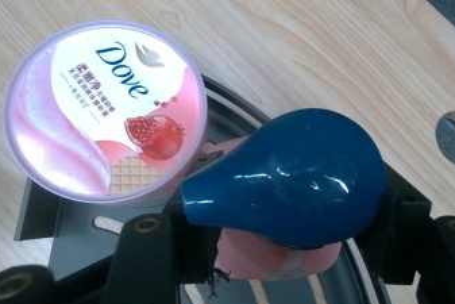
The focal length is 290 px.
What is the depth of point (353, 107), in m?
0.24
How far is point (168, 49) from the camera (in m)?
0.15
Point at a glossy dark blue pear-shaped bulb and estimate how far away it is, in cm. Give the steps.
Pixel: (293, 189)
Edges: (185, 209), (380, 160)
Size in the image = √((380 − 185)² + (209 − 160)²) = 201 px
Actual size ≈ 5.2 cm
Depth = focal length × actual size ÷ size in the image = 290 × 5.2 ÷ 201 = 7.5 cm
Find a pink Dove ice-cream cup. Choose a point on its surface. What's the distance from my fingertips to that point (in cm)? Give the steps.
Where the fingertips would meet: at (279, 178), depth ≈ 11.2 cm
Pink Dove ice-cream cup: at (105, 99), depth ≈ 14.4 cm
Ahead = object depth − fingertip depth = 14.4 − 11.2 = 3.2 cm
Right of the fingertips ≈ -8.3 cm
Down from the fingertips ≈ -3.7 cm
Distance = √(ahead² + right² + down²) = √(3.2² + (-8.3)² + (-3.7)²) = 9.6 cm
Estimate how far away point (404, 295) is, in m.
0.21
